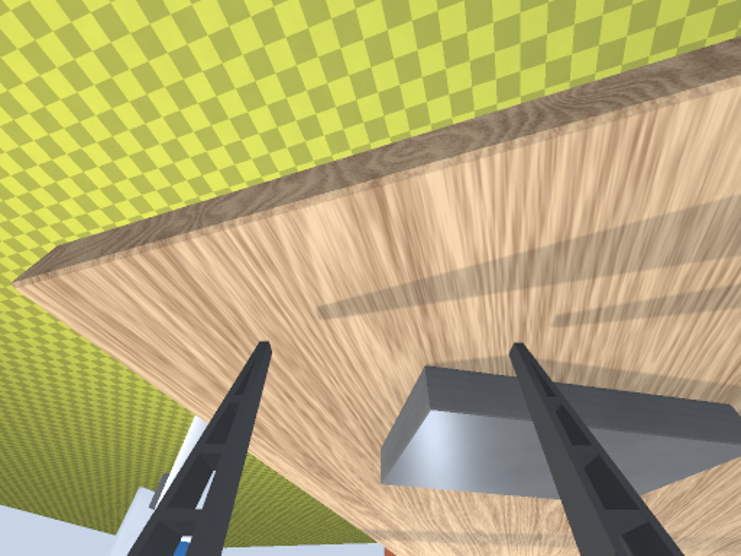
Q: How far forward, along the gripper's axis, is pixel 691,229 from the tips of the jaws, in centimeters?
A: That'd be 0.8 centimeters.
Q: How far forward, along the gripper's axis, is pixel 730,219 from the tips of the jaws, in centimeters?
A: That'd be 0.7 centimeters.
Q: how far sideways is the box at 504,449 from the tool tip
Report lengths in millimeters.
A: Maybe 63 millimeters to the right.
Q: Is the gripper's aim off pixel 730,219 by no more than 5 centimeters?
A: no
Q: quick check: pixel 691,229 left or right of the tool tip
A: That's right.
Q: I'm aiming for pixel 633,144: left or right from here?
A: Pixel 633,144? right.
